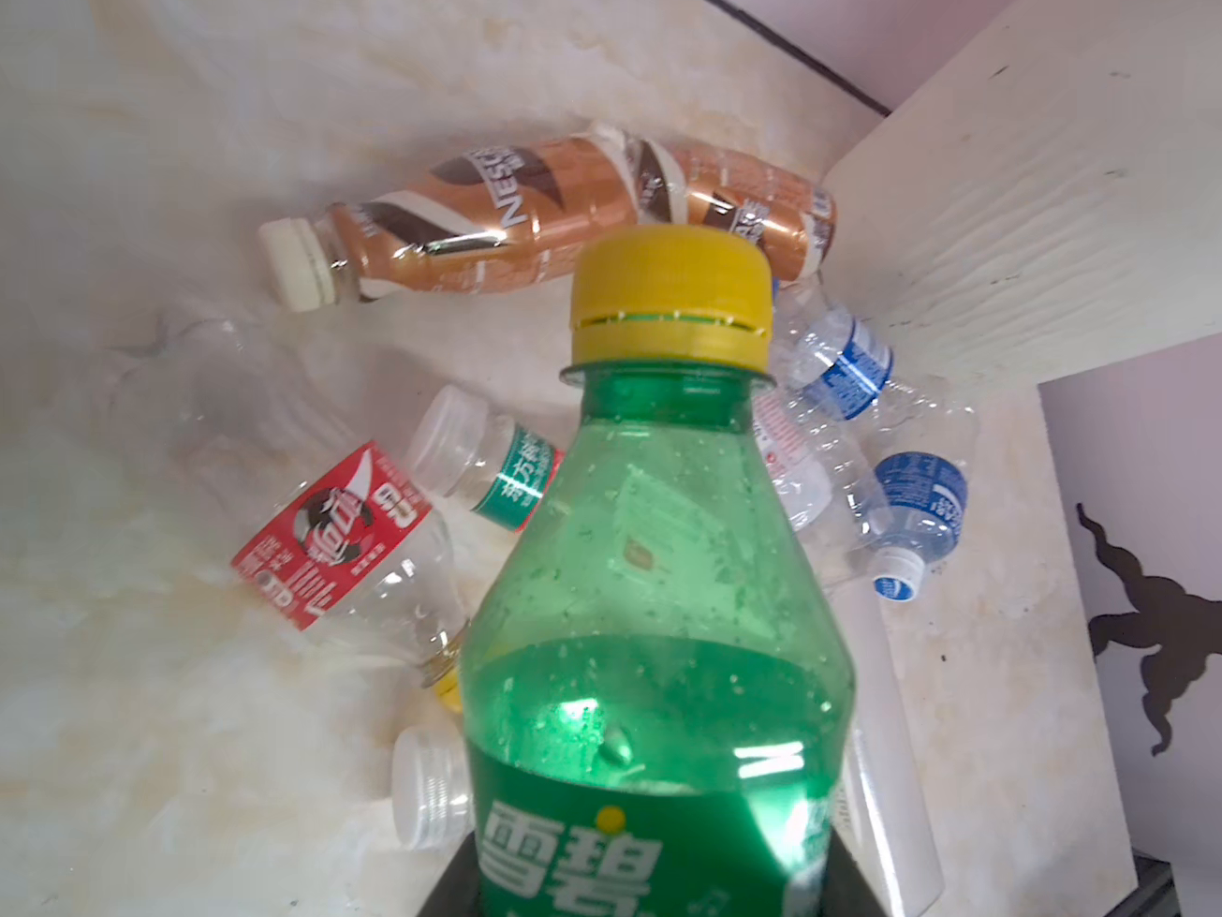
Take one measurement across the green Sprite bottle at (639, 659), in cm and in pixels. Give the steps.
True size ≈ 4.8 cm
Endpoints: (461, 659), (849, 659)
Size in pixels = 849 - 461 = 388 px
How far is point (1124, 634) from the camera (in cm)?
68.2
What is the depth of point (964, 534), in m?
0.543
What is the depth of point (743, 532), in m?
0.078
